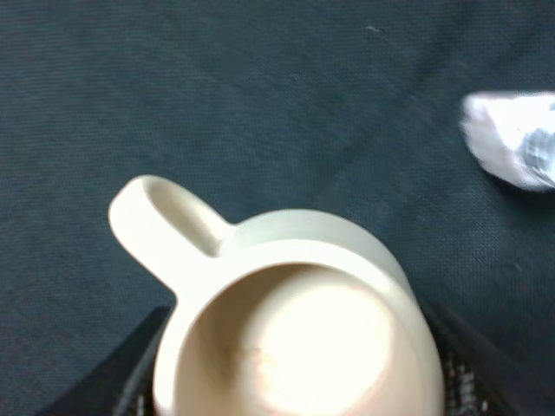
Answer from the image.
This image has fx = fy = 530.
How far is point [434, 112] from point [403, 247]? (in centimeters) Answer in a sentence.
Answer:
They're about 6.9 centimeters apart.
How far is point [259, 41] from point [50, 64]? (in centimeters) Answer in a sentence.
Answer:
They're about 10.3 centimeters apart.
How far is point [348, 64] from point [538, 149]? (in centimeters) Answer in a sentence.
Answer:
They're about 9.5 centimeters apart.
